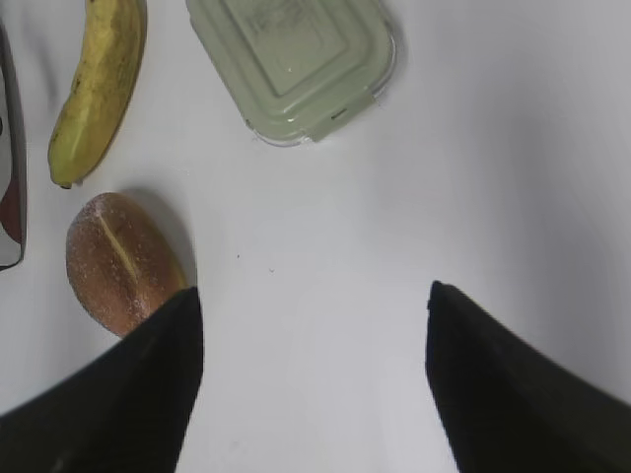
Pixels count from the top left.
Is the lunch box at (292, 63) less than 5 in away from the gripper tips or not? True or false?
false

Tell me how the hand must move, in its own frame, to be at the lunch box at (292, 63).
left 0.3 in, then up 1.5 in, then forward 8.3 in

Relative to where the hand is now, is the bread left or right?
left

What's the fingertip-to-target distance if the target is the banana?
12.8 in

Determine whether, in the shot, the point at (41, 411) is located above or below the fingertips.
below

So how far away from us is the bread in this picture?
13.0 in

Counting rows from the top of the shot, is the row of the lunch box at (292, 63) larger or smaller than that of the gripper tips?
smaller

